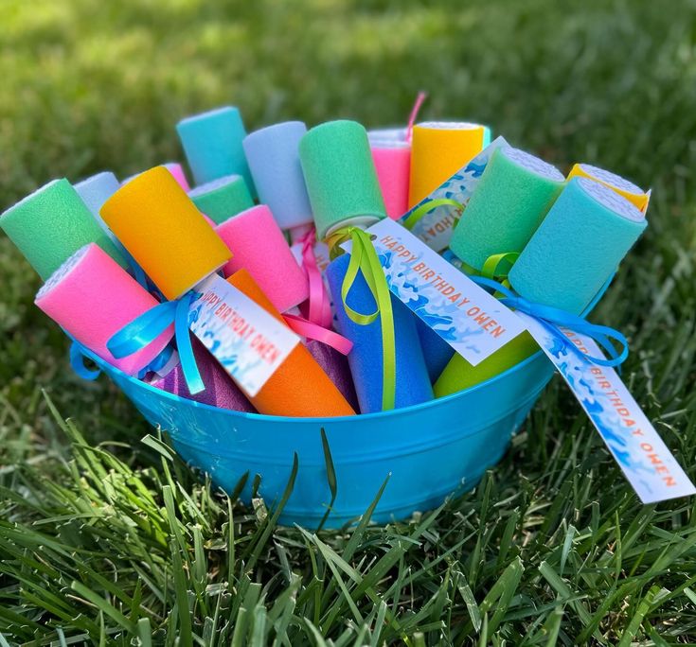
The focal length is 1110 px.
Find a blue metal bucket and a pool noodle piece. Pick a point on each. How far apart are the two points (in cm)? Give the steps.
Blue metal bucket: at (356, 445), depth ≈ 71.7 cm
Pool noodle piece: at (371, 344), depth ≈ 74.9 cm
Gap across the image ≈ 6.6 cm
Depth gap = 74.9 - 71.7 = 3.2 cm
Total distance = √(gap across the image² + depth gap²) = √(6.6² + 3.2²) = 7.3 cm
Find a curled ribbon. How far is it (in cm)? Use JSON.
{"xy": [381, 299], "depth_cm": 72.8}
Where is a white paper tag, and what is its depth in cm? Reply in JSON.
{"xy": [442, 294], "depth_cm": 72.6}
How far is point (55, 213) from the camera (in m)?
0.751
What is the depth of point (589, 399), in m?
0.708
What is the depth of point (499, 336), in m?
0.703
